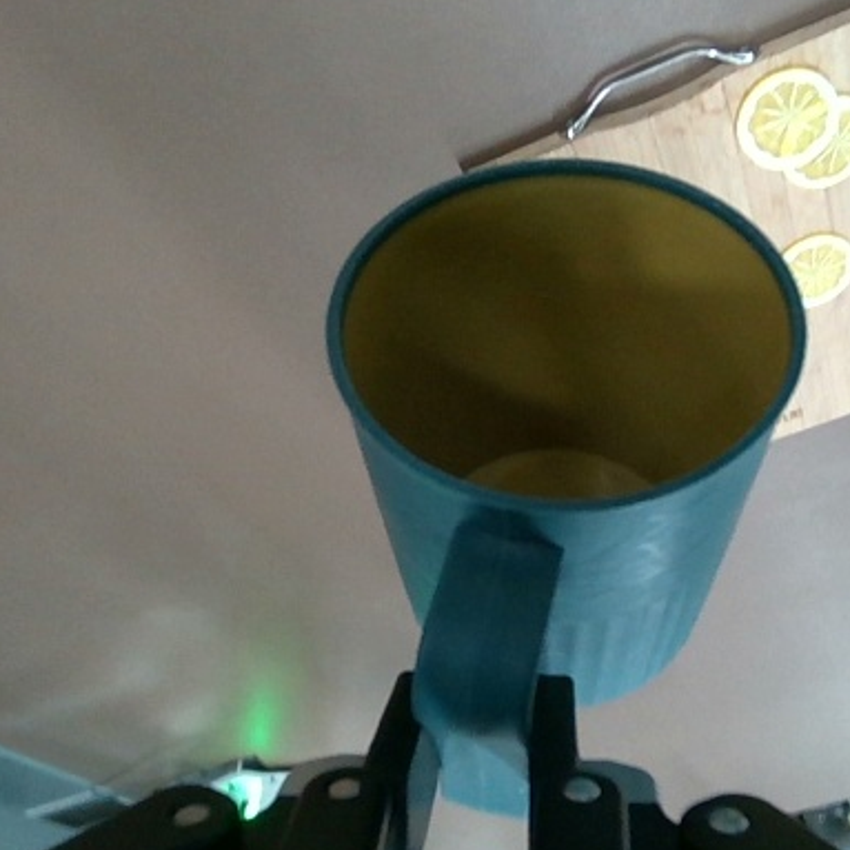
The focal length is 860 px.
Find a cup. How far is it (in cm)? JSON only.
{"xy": [567, 340], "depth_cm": 19.7}
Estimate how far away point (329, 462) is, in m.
0.685
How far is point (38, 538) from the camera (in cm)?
70.6
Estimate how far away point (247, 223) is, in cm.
51.8
